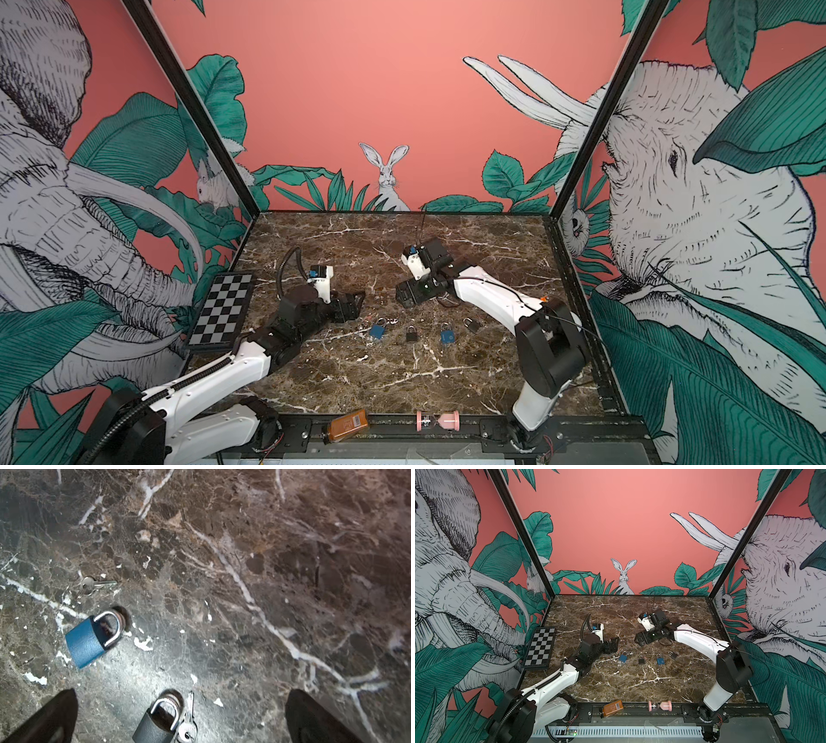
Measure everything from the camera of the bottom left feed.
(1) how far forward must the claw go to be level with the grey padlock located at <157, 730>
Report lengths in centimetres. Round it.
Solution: Roughly 5 centimetres.
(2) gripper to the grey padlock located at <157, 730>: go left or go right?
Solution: Pretty sure it's left.
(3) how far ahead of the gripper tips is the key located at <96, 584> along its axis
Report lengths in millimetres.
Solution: Around 139 millimetres to go.
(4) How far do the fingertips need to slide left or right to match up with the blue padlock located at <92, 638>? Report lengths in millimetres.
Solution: 84 millimetres left, roughly.
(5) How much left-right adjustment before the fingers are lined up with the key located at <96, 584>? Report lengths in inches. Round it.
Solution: About 3 inches left, I think.
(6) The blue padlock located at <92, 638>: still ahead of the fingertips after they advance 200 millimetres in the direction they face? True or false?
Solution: False
